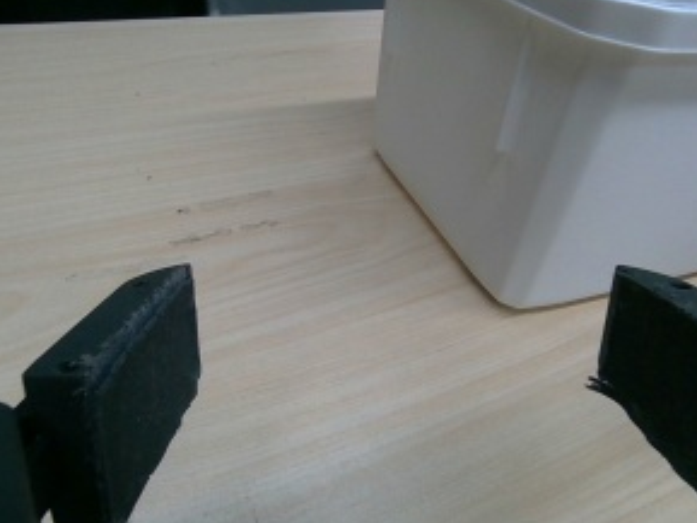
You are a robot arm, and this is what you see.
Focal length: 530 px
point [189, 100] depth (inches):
14.4
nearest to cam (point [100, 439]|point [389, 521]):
point [100, 439]
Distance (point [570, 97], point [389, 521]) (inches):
5.8
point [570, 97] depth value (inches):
6.6
